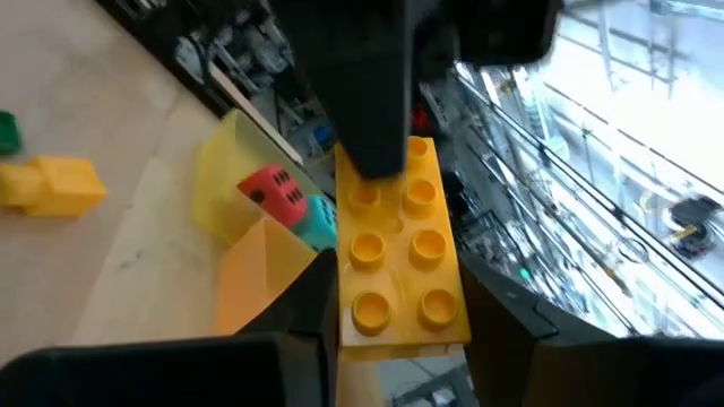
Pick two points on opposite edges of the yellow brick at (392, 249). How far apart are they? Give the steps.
Actual span ≈ 3.1 cm
Opposite edges: (339, 256), (452, 242)
Span in pixels = √((452 - 339)² + (256 - 242)²) = 114 px
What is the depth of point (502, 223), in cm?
510.3
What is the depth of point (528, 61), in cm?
17.2
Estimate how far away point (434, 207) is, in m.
0.108
